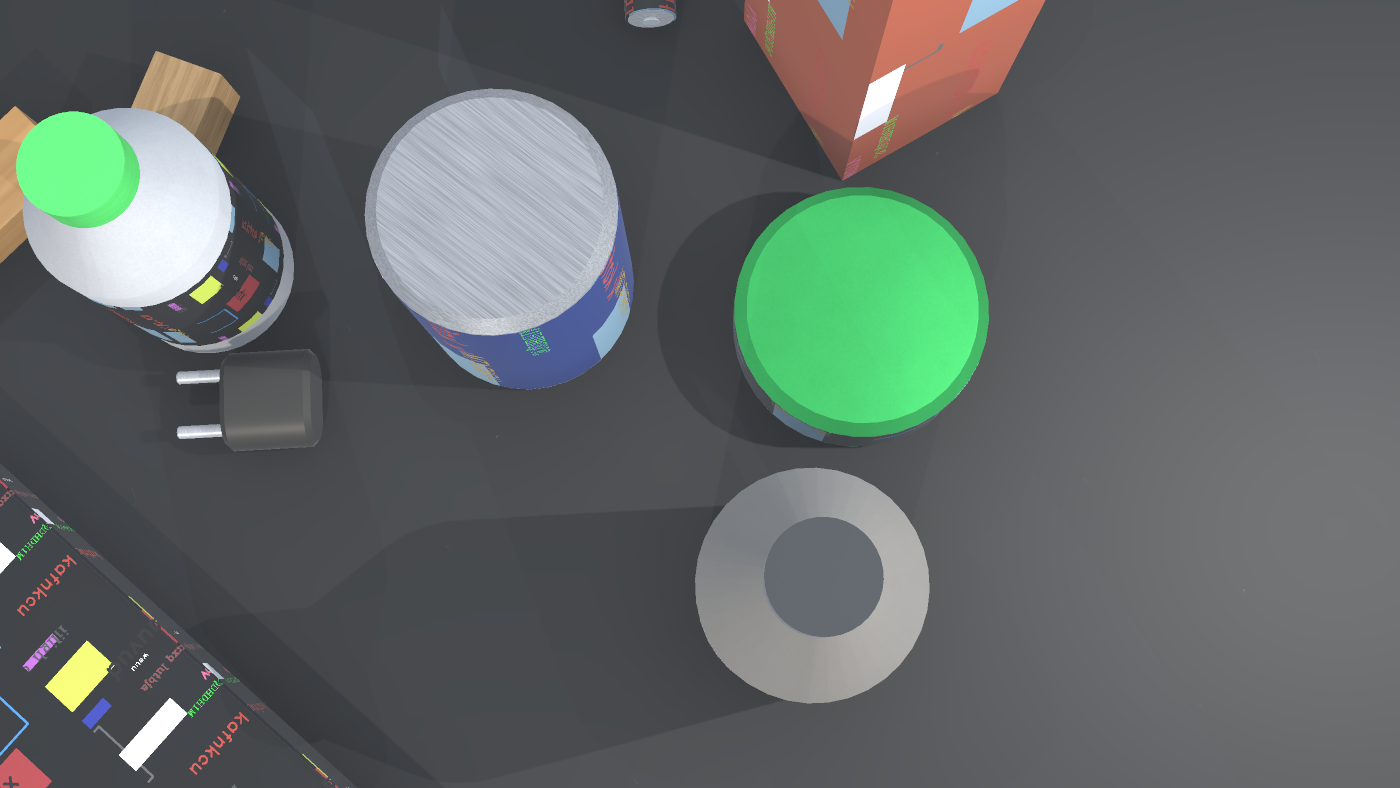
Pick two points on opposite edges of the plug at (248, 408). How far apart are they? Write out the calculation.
True size ≈ 3.3 cm
Edges: (246, 352), (251, 449)
Apparent size = sqrt((251 - 246)^2 + (449 - 352)^2) = 97 px
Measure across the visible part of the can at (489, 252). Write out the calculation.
True size ≈ 7.2 cm
Edges: (416, 317), (603, 153)
Apparent size = sqrt((603 - 416)^2 + (317 - 153)^2) = 249 px
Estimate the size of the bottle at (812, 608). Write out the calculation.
True size ≈ 6.4 cm
Edges: (812, 468), (812, 702)
Apparent size = 702 - 468 = 234 px
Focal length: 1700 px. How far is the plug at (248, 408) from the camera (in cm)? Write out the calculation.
Distance from the camera = focal length * true size / apparent size = 1700 * 3.3 / 97 = 57.8 cm
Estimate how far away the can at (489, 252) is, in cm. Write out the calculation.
Distance from the camera = focal length * true size / apparent size = 1700 * 7.2 / 249 = 49.2 cm
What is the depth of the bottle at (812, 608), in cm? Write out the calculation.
Distance from the camera = focal length * true size / apparent size = 1700 * 6.4 / 234 = 46.5 cm
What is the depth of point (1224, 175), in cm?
60.5
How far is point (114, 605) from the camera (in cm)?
56.2
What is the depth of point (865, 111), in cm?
52.9
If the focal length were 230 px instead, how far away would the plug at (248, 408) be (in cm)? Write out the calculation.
Distance from the camera = focal length * true size / apparent size = 230 * 3.3 / 97 = 7.8 cm
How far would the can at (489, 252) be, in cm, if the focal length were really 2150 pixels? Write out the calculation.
Distance from the camera = focal length * true size / apparent size = 2150 * 7.2 / 249 = 62.2 cm
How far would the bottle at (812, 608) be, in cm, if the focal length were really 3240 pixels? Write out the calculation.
Distance from the camera = focal length * true size / apparent size = 3240 * 6.4 / 234 = 88.6 cm
